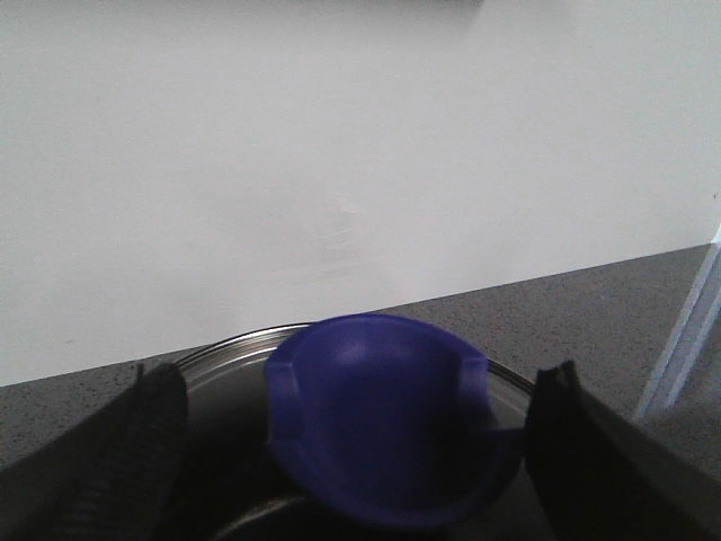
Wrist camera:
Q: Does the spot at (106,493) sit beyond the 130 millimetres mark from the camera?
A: no
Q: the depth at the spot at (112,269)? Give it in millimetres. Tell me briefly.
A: The spot at (112,269) has a depth from the camera of 361 millimetres.
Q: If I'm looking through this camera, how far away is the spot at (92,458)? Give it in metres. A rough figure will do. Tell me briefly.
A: The range from the camera to the spot at (92,458) is 0.08 metres.
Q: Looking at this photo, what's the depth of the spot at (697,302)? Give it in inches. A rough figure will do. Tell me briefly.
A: Seen from the camera, the spot at (697,302) lies at a depth of 21 inches.
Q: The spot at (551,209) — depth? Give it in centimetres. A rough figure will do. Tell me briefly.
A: The range from the camera to the spot at (551,209) is 52 centimetres.
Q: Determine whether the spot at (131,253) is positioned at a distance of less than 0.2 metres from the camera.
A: no
